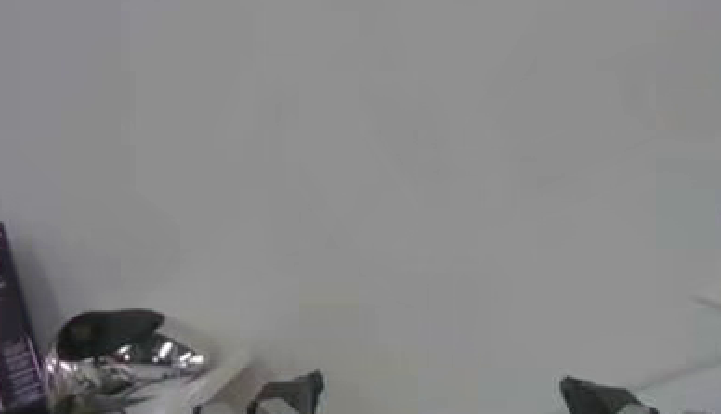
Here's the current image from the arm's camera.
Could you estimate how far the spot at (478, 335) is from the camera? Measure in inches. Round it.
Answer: 28 inches
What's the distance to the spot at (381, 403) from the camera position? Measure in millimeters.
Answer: 755 millimeters
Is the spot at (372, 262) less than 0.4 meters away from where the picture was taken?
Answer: No
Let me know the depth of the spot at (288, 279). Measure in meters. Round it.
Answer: 0.77 meters
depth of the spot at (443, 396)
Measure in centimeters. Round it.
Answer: 74 centimeters
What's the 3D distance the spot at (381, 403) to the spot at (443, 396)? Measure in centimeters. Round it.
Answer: 8 centimeters
